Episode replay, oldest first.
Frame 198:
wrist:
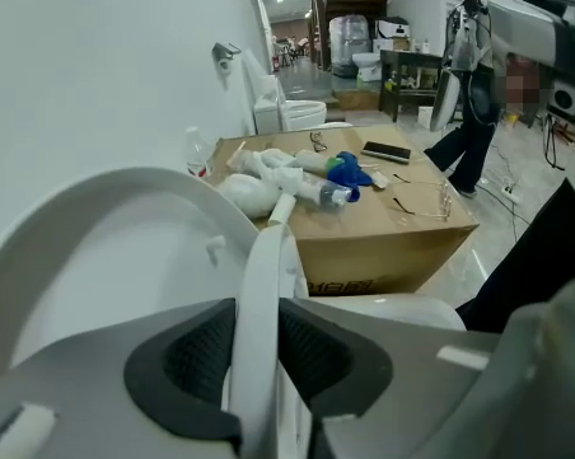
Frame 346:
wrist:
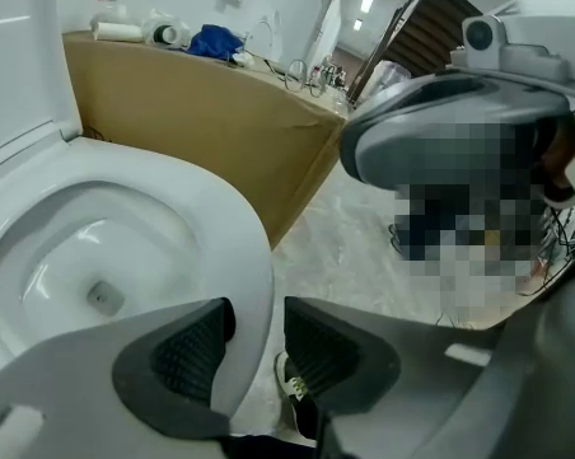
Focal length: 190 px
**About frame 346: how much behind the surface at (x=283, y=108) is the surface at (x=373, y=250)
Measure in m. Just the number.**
0.955

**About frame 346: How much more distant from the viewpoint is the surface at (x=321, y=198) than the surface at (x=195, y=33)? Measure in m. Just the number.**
0.981

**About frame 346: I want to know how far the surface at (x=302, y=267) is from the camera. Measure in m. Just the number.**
0.851

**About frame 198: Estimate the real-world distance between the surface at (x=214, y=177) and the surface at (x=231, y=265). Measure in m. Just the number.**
0.324

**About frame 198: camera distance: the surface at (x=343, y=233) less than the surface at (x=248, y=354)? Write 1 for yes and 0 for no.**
0

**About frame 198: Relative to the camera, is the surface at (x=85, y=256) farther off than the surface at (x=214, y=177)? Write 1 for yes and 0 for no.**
0

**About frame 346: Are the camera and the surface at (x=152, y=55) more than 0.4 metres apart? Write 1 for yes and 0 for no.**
0

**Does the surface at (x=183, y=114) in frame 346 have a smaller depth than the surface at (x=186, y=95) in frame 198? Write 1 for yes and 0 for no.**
1

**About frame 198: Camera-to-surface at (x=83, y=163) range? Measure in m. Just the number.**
0.202

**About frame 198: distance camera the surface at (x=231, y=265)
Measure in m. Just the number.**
0.240

